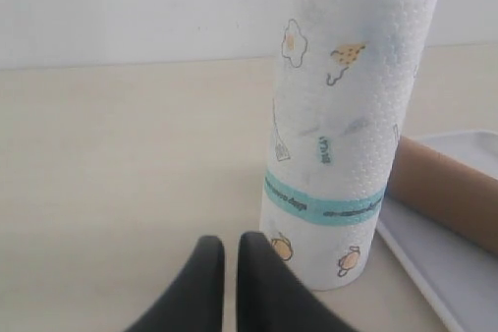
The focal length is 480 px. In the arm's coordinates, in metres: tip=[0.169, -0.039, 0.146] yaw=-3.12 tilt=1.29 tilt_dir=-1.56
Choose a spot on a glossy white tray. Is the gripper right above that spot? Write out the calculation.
Glossy white tray: pixel (470, 311)
Where the gripper would land: below the image
Error right in the image ≈ 0.163 m
Error up in the image ≈ 0.124 m
Image right, in the arm's axes = (cos(yaw), sin(yaw)) = (cos(-3.12), sin(-3.12)) = (-1.000, -0.022)
Image up, in the arm's axes = (-sin(yaw), cos(yaw)) = (0.022, -1.000)
Move = error right * image right + error up * image up = 0.163 * (-1.000, -0.022) + 0.124 * (0.022, -1.000) = (-0.160, -0.128) m
Target = tip + move = (0.169, -0.039) + (-0.160, -0.128) = (0.009, -0.167) m
Length of the move = sqrt((-0.160)^2 + (-0.128)^2) = 0.205 m
Lined up (within 0.02 m)? 0.205 >= 0.02, so no
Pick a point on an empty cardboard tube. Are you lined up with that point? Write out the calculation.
Empty cardboard tube: pixel (464, 204)
Where the gripper would land: below the image
Error right in the image ≈ 0.175 m
Error up in the image ≈ 0.195 m
Image right, in the arm's axes = (cos(yaw), sin(yaw)) = (cos(-3.12), sin(-3.12)) = (-1.000, -0.022)
Image up, in the arm's axes = (-sin(yaw), cos(yaw)) = (0.022, -1.000)
Move = error right * image right + error up * image up = 0.175 * (-1.000, -0.022) + 0.195 * (0.022, -1.000) = (-0.171, -0.199) m
Target = tip + move = (0.169, -0.039) + (-0.171, -0.199) = (-0.002, -0.238) m
Length of the move = sqrt((-0.171)^2 + (-0.199)^2) = 0.262 m
Lined up (within 0.02 m)? 0.262 >= 0.02, so no
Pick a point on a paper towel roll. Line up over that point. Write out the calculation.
Paper towel roll: pixel (345, 114)
Where the gripper would land: below the image
Error right in the image ≈ 0.061 m
Error up in the image ≈ 0.151 m
Image right, in the arm's axes = (cos(yaw), sin(yaw)) = (cos(-3.12), sin(-3.12)) = (-1.000, -0.022)
Image up, in the arm's axes = (-sin(yaw), cos(yaw)) = (0.022, -1.000)
Move = error right * image right + error up * image up = 0.061 * (-1.000, -0.022) + 0.151 * (0.022, -1.000) = (-0.058, -0.152) m
Target = tip + move = (0.169, -0.039) + (-0.058, -0.152) = (0.111, -0.191) m
Length of the move = sqrt((-0.058)^2 + (-0.152)^2) = 0.163 m
Already lined up (within 0.02 m)? 0.163 >= 0.02, so no
